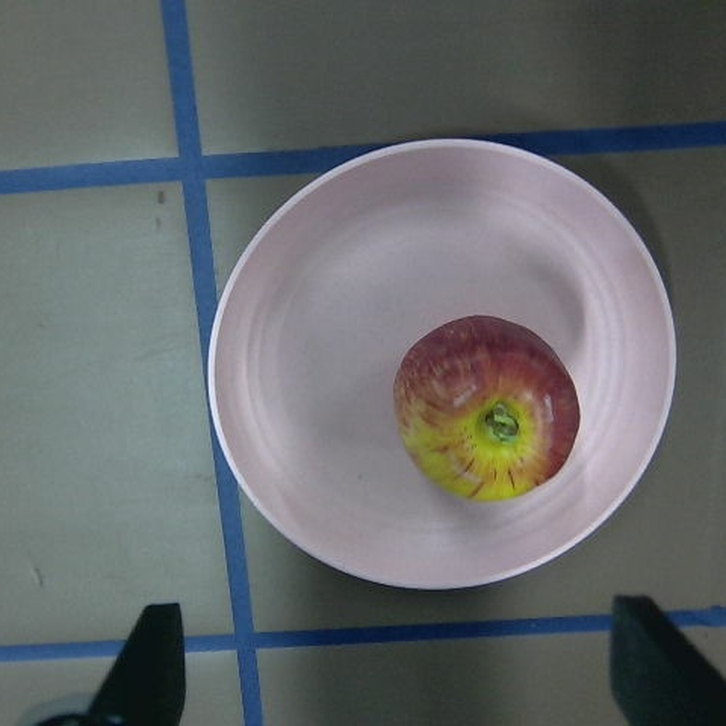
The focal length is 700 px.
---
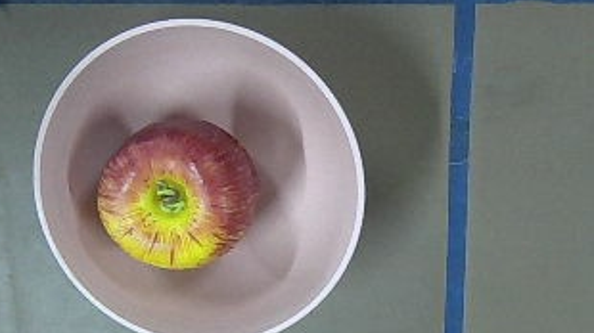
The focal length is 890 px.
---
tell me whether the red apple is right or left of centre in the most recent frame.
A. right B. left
B
